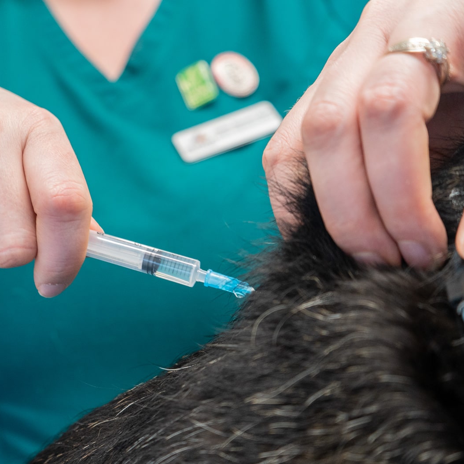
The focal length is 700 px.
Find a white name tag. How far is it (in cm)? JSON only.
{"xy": [227, 132], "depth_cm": 40.0}
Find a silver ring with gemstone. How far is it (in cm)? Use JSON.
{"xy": [429, 53], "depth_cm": 19.9}
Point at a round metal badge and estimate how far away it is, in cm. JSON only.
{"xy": [234, 74], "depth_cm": 40.6}
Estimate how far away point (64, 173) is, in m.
0.235
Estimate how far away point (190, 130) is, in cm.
39.9
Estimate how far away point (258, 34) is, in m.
0.415
